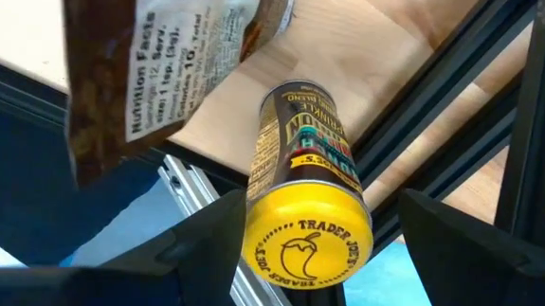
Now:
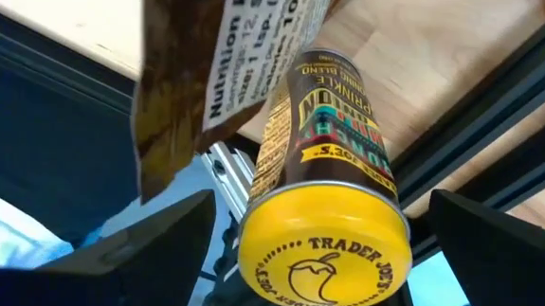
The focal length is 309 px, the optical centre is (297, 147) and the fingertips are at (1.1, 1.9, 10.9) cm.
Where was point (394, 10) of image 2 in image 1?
[313, 45]
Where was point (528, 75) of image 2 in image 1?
[421, 94]
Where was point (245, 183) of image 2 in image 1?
[199, 195]
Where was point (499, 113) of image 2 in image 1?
[405, 126]
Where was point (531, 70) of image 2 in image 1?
[423, 90]
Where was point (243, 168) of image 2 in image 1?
[197, 181]
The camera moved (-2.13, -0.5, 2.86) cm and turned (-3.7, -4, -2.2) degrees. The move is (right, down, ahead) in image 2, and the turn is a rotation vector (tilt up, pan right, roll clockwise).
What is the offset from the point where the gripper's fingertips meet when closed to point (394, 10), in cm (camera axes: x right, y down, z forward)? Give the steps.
Match in image 1: (313, 45)
Lens distortion: small
With the camera's turn undone = (313, 45) rotated by (3.7, 4, 2.2) degrees = (340, 23)
Shift in x = 340 - 394 = -54 px
Pixels from centre = 340 - 297 = 43 px
Depth = (focal length · move right - pixels from centre · move ahead) / shift = (309 · (-2.13) - 43 · 2.86) / (-54) = (-658.17 - 122.98) / (-54) = -781.15 / (-54) = 14.5 cm
Right of the camera = (x - centre x) · depth / focal length = (394 - 297) · 14.5 / 309 = 4.6 cm
Down from the camera = (y - centre y) · depth / focal length = (10 - 147) · 14.5 / 309 = -6.4 cm
Offset = (right, down, depth) - fingertips = (4.6, -6.4, 14.5) - (1.1, 1.9, 10.9) = (3.5, -8.3, 3.6) cm
Would closing now pinch that exact spot? no
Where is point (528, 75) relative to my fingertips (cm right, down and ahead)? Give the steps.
Match in image 1: (421, 94)
Lens distortion: small
With the camera's turn undone = (421, 94) rotated by (3.7, 4, 2.2) degrees = (451, 77)
Shift in x = 451 - 528 = -77 px
Pixels from centre = 451 - 297 = 154 px
Depth = (focal length · move right - pixels from centre · move ahead) / shift = (309 · (-2.13) - 154 · 2.86) / (-77) = (-658.17 - 440.44) / (-77) = -1098.61 / (-77) = 14.3 cm
Right of the camera ≈ 10.9 cm
Down from the camera ≈ -3.4 cm
Offset = (right, down, depth) - fingertips = (10.9, -3.4, 14.3) - (1.1, 1.9, 10.9) = (9.8, -5.3, 3.4) cm
Would closing now pinch that exact spot? no
